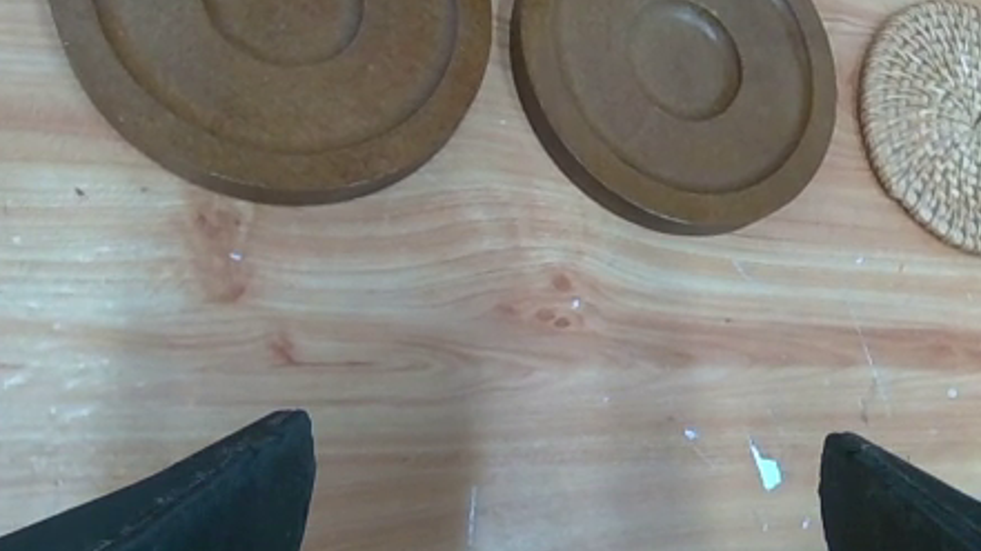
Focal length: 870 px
Input: Check whether the tan woven coaster at pixel (966,127) sits less than 10 centimetres away from the jaw tips.
Output: no
